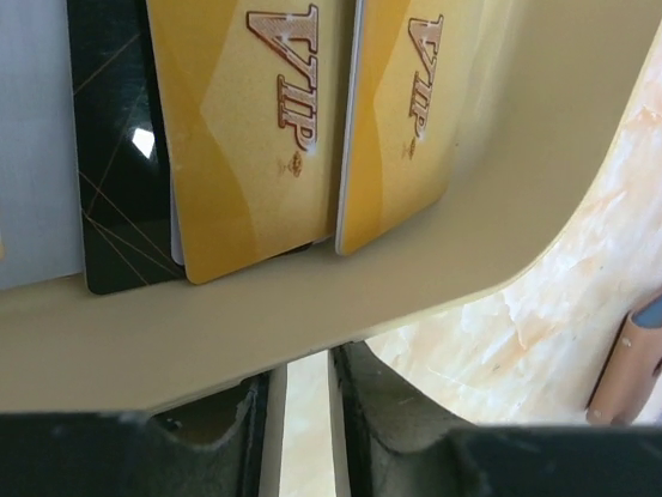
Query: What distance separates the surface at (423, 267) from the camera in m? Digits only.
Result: 0.136
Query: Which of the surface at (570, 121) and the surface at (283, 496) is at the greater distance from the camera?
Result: surface at (283, 496)
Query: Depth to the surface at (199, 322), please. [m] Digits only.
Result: 0.106
